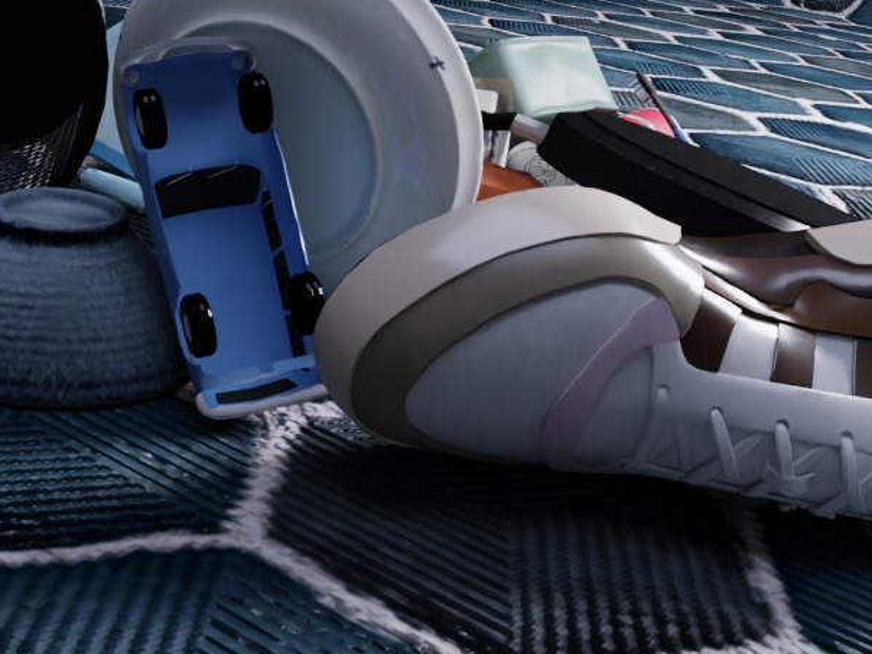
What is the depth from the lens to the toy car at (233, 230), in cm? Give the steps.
Edges: (176, 40), (272, 408)
True size parallel to the image plane: about 14.9 cm
Size in the image = sqrt((272 - 176)^2 + (408 - 40)^2) = 380 px
Focal length: about 1320 px
Distance from the camera = focal length * true size / size in the image = 1320 * 14.9 / 380 = 51.8 cm
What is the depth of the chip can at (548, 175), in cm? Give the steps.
Edges: (504, 166), (666, 115)
True size parallel to the image plane: about 11.6 cm
Size in the image = sqrt((666 - 504)^2 + (166 - 115)^2) = 170 px
Distance from the camera = focal length * true size / size in the image = 1320 * 11.6 / 170 = 90.1 cm
